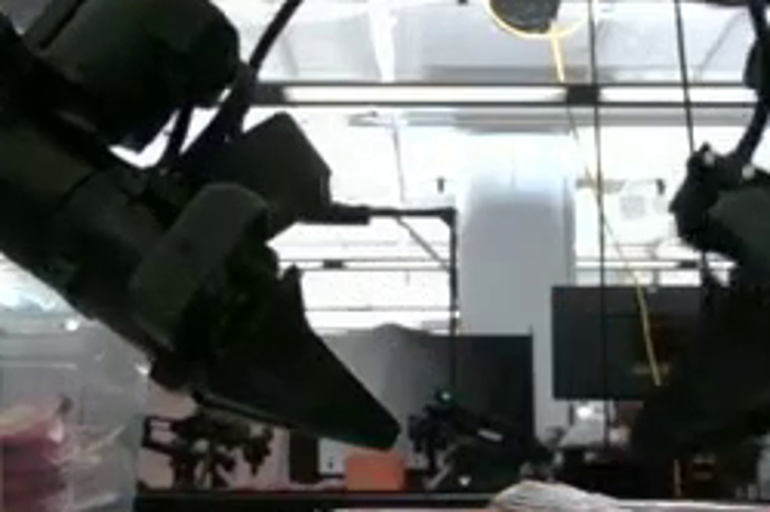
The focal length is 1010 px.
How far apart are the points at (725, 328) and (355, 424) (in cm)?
15.9
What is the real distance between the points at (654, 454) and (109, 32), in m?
0.295
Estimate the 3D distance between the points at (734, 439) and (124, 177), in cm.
28.5
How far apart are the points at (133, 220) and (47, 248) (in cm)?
3.5
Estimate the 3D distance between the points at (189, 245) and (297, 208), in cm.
11.8
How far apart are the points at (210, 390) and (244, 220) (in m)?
0.078
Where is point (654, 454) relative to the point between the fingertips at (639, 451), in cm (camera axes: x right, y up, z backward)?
1.0, -0.2, -1.2
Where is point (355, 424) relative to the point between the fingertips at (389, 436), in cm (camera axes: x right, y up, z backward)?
-1.3, 0.6, 1.0
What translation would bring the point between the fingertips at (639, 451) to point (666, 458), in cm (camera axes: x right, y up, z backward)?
1.5, -0.4, -1.0
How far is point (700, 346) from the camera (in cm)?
41.9
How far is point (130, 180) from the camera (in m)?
0.397
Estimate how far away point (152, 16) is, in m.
0.406
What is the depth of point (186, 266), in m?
0.320
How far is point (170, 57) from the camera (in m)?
0.412
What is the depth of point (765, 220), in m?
0.361
